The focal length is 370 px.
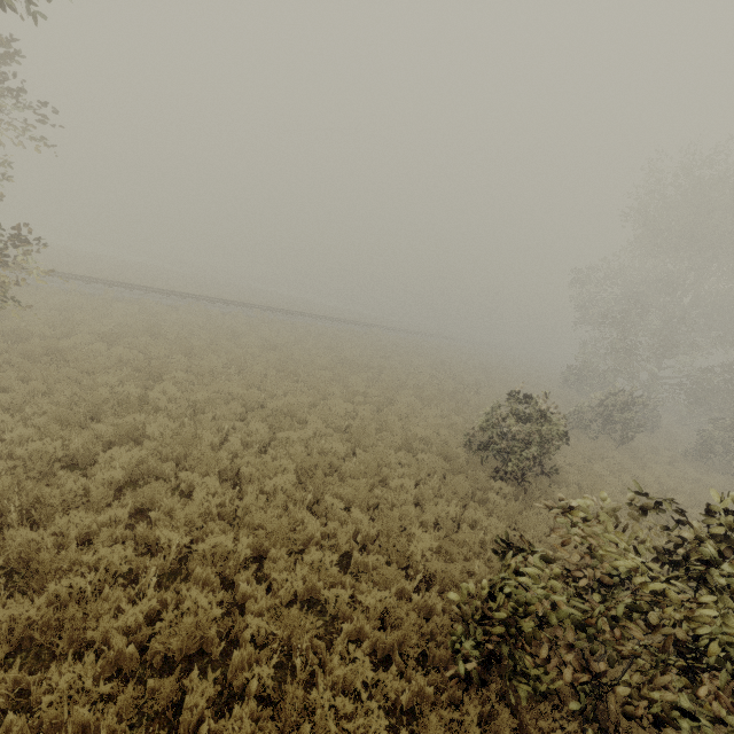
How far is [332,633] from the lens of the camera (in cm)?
527

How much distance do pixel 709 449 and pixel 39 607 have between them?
26.4 metres

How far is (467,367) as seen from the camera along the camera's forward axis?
1244 inches

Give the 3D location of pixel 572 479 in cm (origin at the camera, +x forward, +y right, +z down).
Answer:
(1316, 738, 405)

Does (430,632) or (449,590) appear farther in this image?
(449,590)

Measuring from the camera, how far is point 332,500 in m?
7.73

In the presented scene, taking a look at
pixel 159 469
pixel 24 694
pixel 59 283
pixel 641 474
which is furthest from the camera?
pixel 59 283

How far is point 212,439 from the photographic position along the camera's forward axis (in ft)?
29.3

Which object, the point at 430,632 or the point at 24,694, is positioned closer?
the point at 24,694

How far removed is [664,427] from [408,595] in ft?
102

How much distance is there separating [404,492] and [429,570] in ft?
8.48

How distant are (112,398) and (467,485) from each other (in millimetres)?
9522

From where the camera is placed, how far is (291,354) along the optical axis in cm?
1941

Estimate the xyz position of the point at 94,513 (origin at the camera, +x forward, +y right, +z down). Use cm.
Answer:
(615, -456, 245)

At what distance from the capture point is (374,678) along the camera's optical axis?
4.56m

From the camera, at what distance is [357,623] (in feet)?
17.1

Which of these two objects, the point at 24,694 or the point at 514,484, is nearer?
the point at 24,694

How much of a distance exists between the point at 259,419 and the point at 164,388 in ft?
9.70

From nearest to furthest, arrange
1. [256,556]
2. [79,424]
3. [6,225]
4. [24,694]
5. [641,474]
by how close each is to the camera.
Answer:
[24,694] < [256,556] < [79,424] < [641,474] < [6,225]

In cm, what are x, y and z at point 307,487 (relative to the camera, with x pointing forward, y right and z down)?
(832, -134, 274)

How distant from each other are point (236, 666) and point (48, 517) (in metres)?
3.80

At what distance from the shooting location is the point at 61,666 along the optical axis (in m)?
3.77

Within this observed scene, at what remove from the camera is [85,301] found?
1922cm
